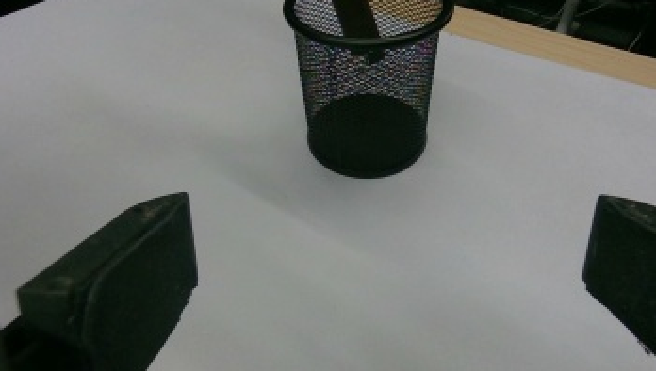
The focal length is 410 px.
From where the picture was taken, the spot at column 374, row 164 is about 25.7 centimetres away.
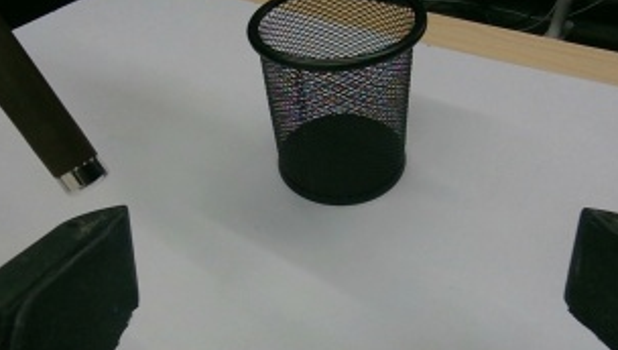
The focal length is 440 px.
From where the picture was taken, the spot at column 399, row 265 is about 23.3 centimetres away.
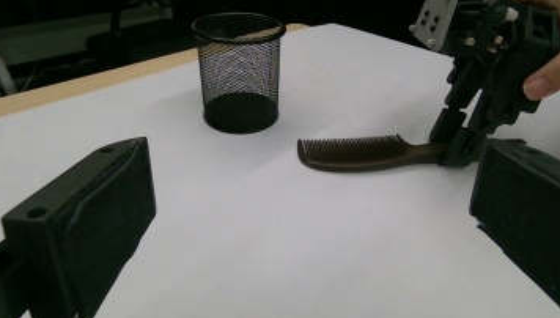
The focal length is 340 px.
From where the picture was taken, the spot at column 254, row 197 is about 28.0 centimetres away.
